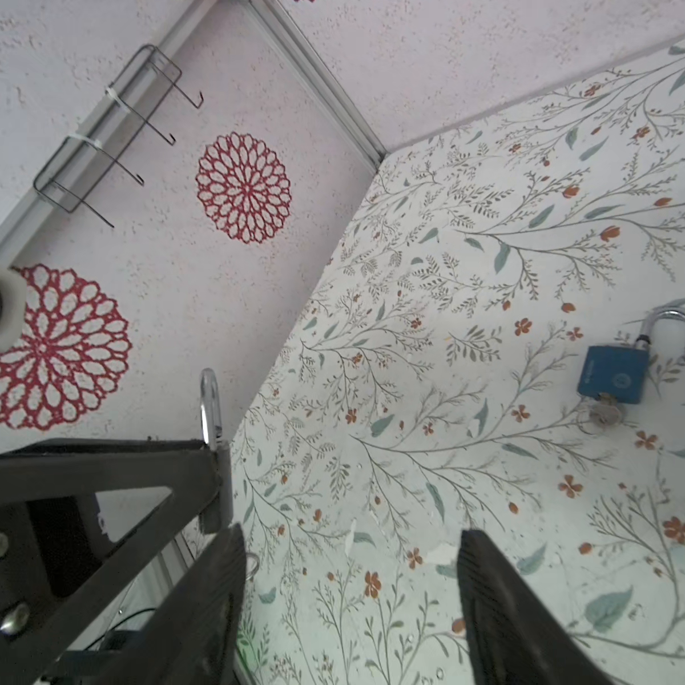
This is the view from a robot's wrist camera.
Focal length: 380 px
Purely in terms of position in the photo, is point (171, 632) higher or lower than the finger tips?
lower
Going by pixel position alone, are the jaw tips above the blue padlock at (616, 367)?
no
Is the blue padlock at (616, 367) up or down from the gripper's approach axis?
down
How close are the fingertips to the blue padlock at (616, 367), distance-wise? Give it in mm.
257
